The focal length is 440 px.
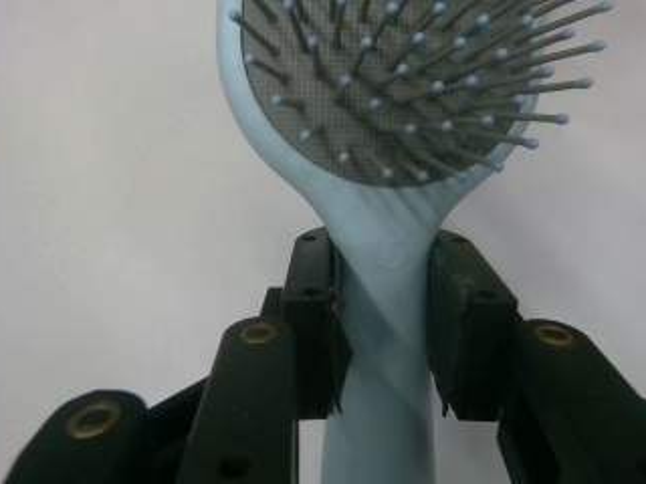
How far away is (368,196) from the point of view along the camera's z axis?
8.2cm

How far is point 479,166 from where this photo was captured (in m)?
0.083

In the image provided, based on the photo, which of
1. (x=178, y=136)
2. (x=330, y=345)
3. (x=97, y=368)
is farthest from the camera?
(x=178, y=136)

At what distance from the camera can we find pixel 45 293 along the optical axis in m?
0.186

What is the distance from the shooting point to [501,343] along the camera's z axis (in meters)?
0.071

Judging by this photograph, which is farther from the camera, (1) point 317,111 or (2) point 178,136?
(2) point 178,136

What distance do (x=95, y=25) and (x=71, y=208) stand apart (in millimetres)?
106

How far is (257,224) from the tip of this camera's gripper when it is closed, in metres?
0.095

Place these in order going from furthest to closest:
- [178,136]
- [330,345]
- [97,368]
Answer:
[178,136], [97,368], [330,345]

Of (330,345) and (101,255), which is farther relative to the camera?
(101,255)

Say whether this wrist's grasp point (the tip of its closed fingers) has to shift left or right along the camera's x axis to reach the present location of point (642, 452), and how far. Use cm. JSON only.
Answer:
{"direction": "right", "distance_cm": 2.2}

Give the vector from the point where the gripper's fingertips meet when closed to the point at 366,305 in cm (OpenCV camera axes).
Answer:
(-0.4, 0.6, -2.5)

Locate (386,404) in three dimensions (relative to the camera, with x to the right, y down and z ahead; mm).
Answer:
(13, 32, 86)

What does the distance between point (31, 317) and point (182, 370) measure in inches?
2.64

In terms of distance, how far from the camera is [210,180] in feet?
0.668

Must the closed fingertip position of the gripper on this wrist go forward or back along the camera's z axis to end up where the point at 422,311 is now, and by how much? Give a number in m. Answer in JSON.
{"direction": "back", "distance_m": 0.023}

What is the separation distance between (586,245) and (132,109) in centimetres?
22.3

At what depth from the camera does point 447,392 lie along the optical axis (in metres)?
0.077

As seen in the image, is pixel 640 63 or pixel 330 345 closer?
pixel 330 345

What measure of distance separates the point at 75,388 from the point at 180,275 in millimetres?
58

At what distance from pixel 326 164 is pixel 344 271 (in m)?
0.021

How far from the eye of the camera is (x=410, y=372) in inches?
3.45

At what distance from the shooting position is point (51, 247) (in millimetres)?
193

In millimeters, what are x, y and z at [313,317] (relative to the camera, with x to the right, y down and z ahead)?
(-1, 12, 72)

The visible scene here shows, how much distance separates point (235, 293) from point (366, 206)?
0.383 ft

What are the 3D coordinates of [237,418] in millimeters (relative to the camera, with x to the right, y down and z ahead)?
(-10, 21, 53)

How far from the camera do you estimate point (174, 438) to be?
6.5cm
